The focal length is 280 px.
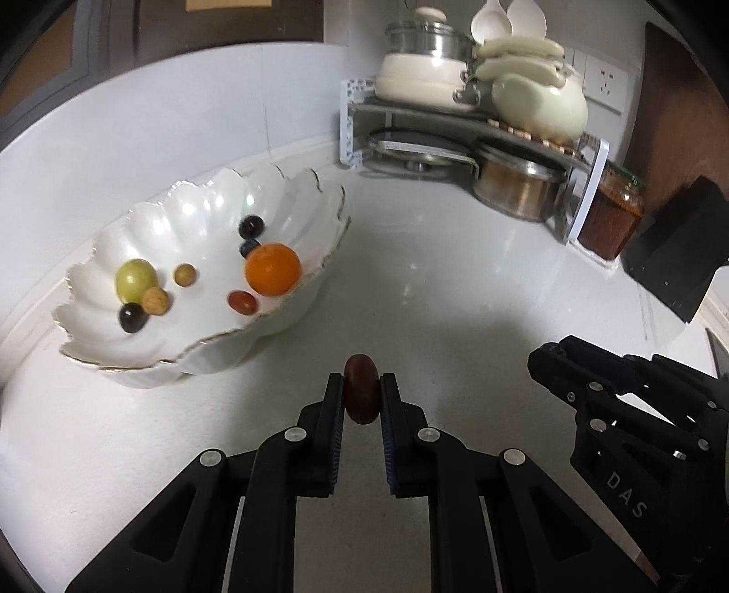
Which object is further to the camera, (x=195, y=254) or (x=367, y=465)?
(x=195, y=254)

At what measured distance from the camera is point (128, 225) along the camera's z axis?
0.753ft

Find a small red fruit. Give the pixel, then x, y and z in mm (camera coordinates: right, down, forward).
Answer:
[242, 300], at (-93, -7, 205)

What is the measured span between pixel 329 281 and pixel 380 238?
0.089 metres

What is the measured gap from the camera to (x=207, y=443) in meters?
0.145

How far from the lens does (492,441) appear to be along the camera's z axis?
15.1cm

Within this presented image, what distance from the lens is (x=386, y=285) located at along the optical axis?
249 millimetres

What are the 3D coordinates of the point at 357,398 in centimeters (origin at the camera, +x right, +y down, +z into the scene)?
(-0.2, 3.7, 11.2)

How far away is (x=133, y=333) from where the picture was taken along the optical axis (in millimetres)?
188

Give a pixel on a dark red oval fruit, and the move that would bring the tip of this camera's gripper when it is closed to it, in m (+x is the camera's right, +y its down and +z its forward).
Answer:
(360,388), offset (0.000, -0.002, -0.017)

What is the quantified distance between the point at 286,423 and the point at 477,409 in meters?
0.124

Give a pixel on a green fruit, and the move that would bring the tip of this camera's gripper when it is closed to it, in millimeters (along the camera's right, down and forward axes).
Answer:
(135, 279), offset (-205, -62, 61)

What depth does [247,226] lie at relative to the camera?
27.1 centimetres

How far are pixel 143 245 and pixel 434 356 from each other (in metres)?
0.326

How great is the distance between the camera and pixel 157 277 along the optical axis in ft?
0.717

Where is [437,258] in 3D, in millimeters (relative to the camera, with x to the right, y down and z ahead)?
(79, -53, 280)

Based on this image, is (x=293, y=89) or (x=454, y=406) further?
(x=293, y=89)

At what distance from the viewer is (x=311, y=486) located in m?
0.064

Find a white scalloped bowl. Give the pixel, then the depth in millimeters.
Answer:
(213, 351), 127 millimeters

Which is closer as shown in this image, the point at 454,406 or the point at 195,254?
the point at 454,406

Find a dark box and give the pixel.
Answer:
[679,255]

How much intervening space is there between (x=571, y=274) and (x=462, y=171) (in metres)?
0.333
